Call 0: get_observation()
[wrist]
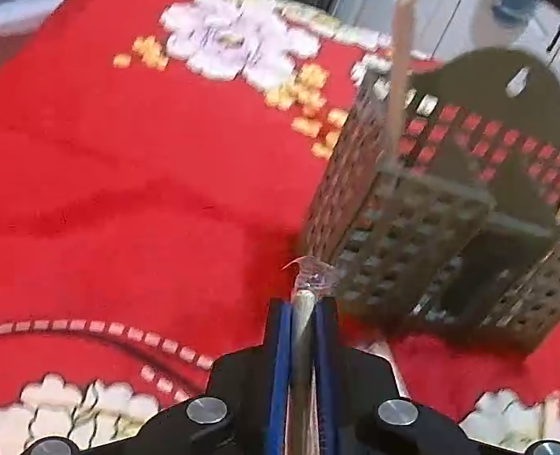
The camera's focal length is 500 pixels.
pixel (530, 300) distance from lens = 27 cm
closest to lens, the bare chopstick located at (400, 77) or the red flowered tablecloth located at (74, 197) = the bare chopstick
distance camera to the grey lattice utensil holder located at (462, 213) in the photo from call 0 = 22 cm
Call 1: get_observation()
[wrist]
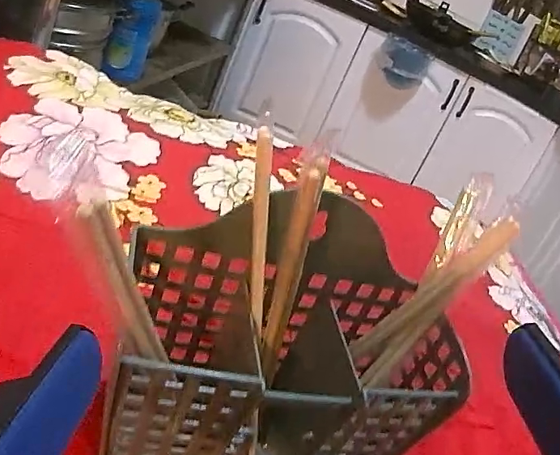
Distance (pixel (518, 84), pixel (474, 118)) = 23 cm
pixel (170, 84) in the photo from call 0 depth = 39 cm
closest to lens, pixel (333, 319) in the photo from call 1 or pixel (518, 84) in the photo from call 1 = pixel (333, 319) in the photo from call 1
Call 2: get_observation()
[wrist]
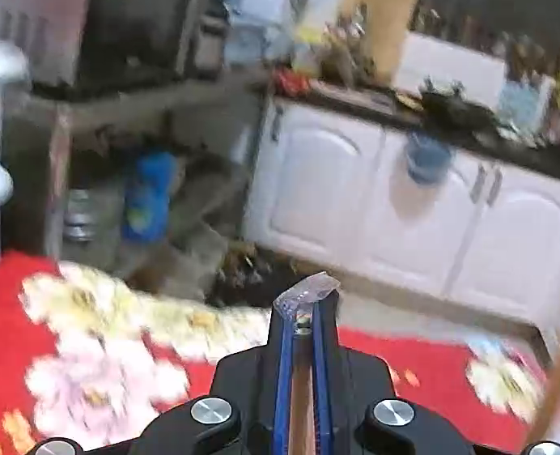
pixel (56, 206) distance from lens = 70 cm
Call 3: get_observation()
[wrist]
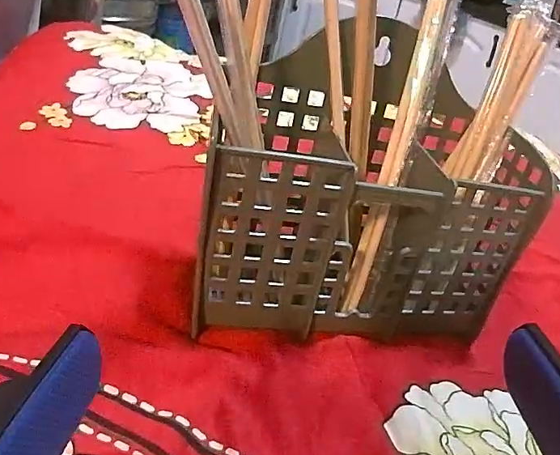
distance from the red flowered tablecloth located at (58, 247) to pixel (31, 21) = 56 cm
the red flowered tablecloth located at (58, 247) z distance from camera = 28 cm
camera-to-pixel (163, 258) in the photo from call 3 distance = 29 cm
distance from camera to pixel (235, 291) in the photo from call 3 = 25 cm
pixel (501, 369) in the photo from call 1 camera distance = 43 cm
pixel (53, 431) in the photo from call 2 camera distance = 41 cm
